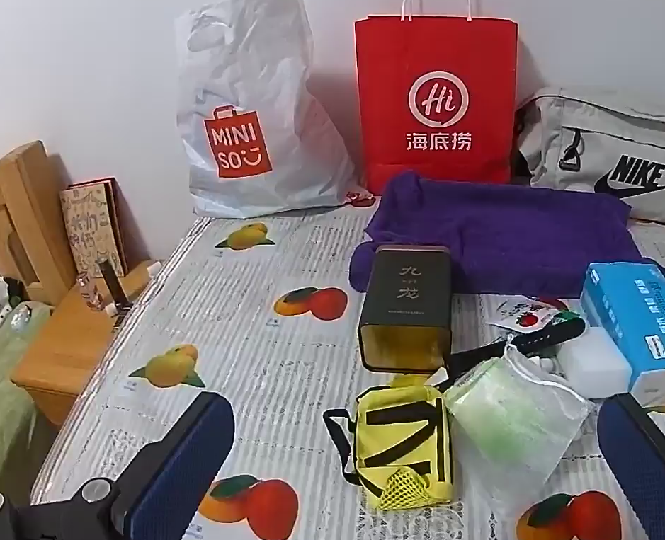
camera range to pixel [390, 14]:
613mm
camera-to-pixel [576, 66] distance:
604mm
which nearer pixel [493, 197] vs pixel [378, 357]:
Pixel [378, 357]
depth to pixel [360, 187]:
690mm
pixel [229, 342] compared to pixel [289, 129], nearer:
Pixel [229, 342]
